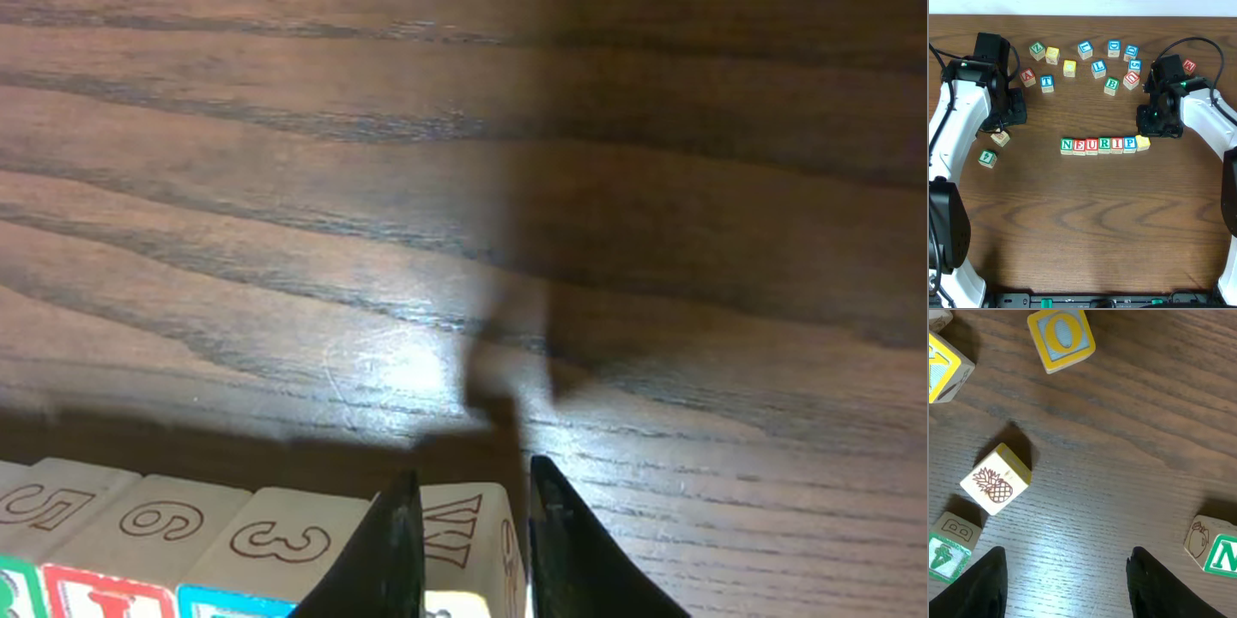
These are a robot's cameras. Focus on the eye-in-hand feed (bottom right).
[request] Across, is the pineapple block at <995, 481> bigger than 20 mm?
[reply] Yes
